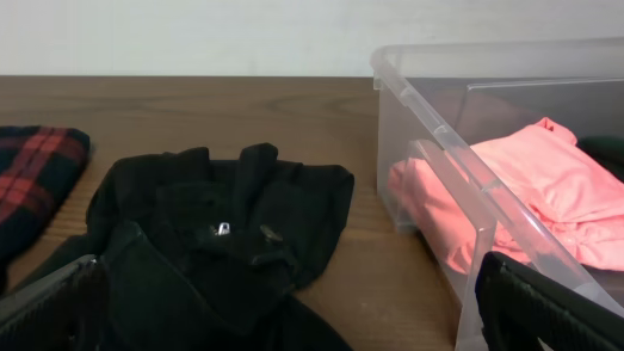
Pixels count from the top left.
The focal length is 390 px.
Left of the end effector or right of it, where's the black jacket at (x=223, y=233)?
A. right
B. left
B. left
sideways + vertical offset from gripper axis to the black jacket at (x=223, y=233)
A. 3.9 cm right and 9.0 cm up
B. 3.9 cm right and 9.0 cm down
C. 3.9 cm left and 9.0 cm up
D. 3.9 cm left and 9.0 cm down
D. 3.9 cm left and 9.0 cm down
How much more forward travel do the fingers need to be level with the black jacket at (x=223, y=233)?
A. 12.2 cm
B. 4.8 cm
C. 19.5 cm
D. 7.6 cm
A. 12.2 cm
